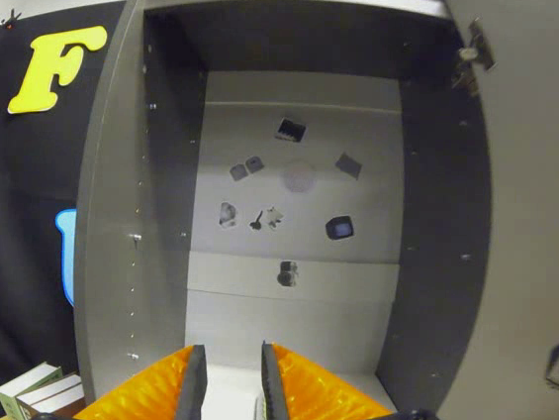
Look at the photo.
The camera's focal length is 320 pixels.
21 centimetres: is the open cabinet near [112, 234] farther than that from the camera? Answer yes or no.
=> Yes
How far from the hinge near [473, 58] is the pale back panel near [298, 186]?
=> approx 33.6 centimetres
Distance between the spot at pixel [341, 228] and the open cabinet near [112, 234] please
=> About 34.0 centimetres.
